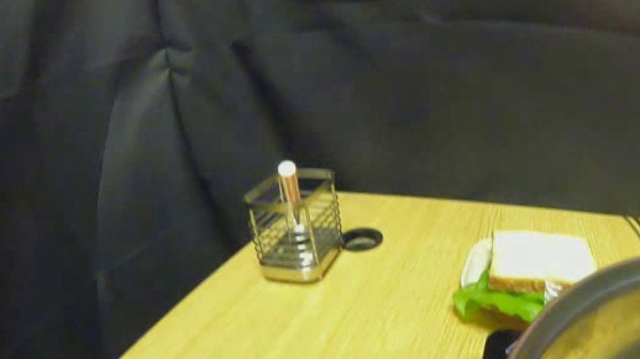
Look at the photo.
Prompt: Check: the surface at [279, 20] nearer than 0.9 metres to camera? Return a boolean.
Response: true

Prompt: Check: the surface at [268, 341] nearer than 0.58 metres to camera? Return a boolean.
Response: true

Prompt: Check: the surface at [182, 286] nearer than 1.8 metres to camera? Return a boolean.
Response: true

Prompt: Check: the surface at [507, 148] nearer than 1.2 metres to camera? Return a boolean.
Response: true

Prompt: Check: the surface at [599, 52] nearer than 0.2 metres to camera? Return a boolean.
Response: false

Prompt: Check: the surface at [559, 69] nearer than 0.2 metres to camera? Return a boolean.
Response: false

